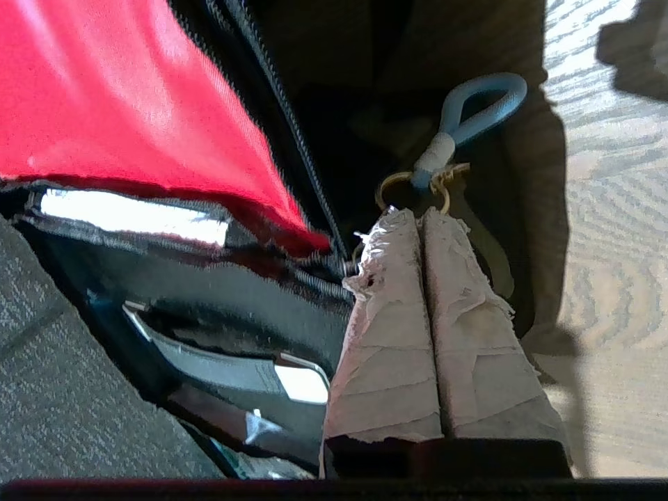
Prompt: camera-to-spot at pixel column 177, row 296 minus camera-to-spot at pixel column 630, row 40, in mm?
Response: Looks like 100 mm.

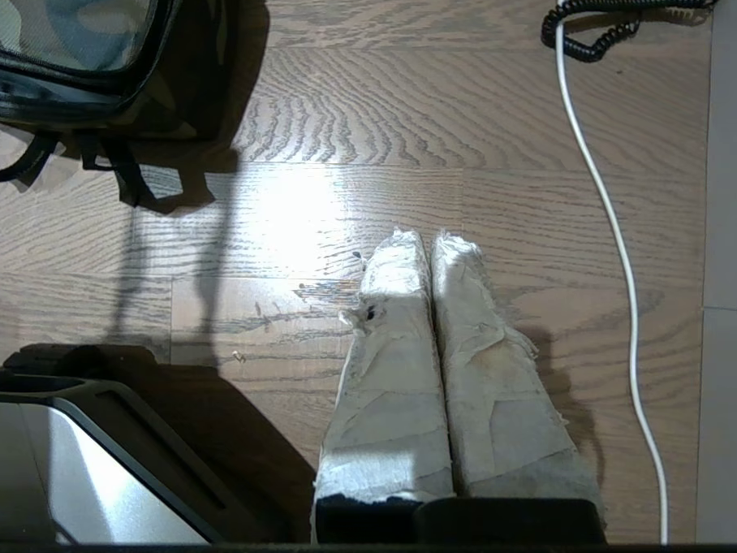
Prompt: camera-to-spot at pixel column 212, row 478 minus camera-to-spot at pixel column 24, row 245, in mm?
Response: Looks like -196 mm.

